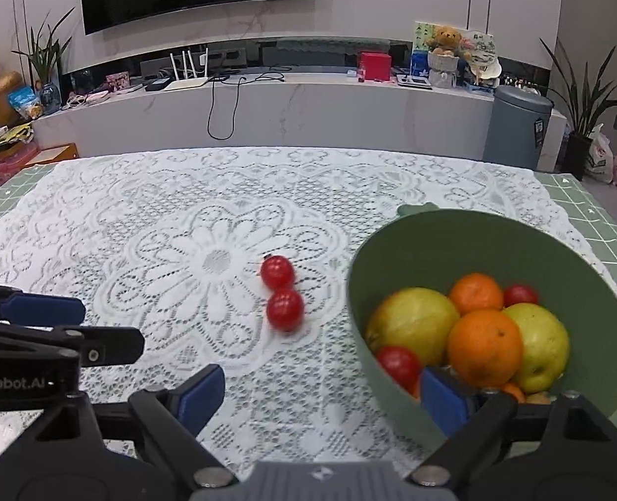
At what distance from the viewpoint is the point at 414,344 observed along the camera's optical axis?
0.691 feet

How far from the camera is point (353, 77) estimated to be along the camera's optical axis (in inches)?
61.23

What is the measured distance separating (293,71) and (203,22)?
1.737 ft

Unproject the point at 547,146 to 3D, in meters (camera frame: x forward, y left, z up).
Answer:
(1.458, -1.129, 0.527)

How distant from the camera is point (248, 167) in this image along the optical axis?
1.754ft

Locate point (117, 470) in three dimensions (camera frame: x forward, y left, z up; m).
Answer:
(0.051, 0.035, -0.038)

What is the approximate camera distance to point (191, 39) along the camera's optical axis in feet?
5.21

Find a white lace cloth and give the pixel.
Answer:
(210, 226)

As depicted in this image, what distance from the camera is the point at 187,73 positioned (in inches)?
64.49

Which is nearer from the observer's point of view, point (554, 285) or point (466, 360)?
point (466, 360)

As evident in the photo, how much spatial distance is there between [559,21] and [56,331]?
2.15 metres

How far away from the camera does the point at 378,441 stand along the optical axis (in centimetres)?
21.1

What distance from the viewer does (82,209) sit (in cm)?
46.7

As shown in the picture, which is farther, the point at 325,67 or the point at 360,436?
the point at 325,67

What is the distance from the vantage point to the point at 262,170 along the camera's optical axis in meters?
0.52

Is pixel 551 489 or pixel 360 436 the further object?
pixel 360 436

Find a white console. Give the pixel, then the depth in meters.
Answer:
(279, 107), 1.541 meters

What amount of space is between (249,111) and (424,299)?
1522 millimetres

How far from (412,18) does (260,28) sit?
0.72 meters
